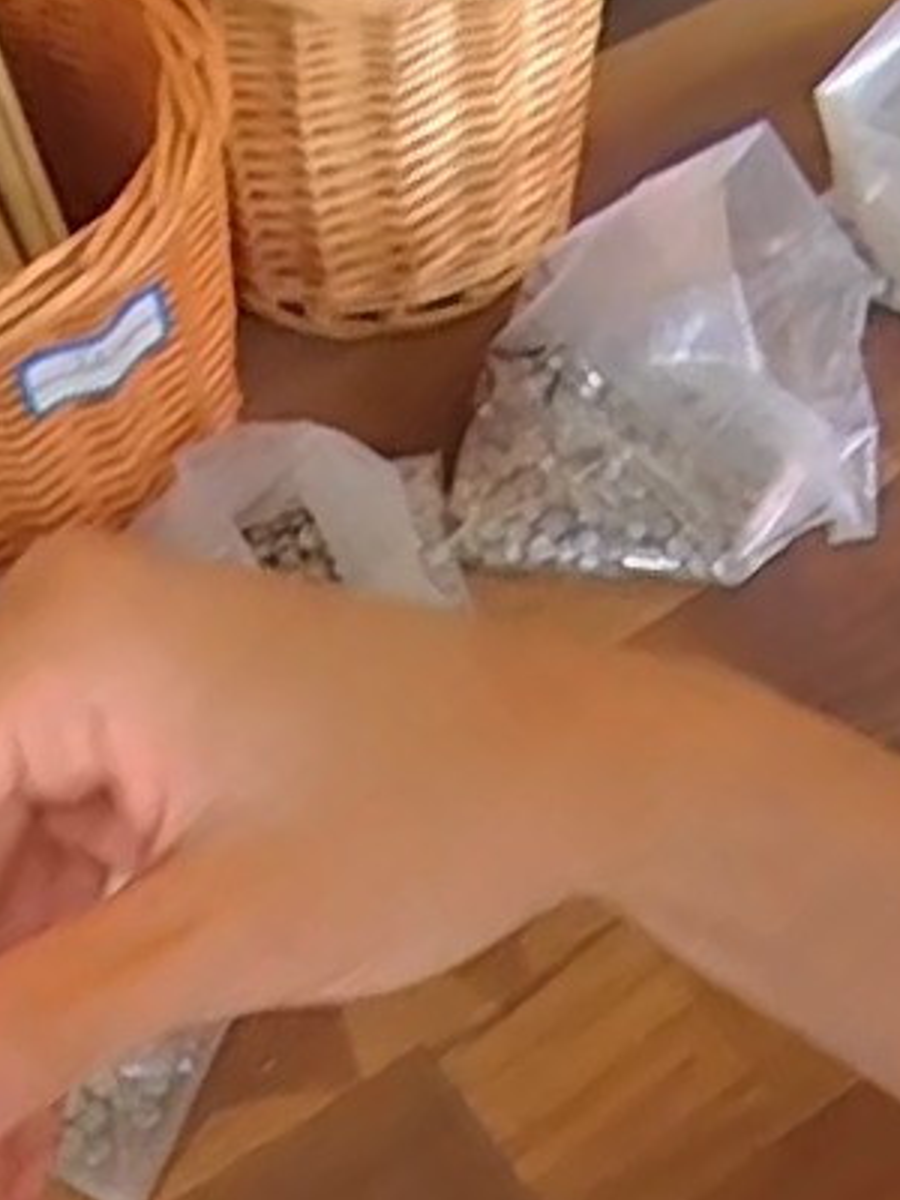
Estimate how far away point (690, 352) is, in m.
0.526
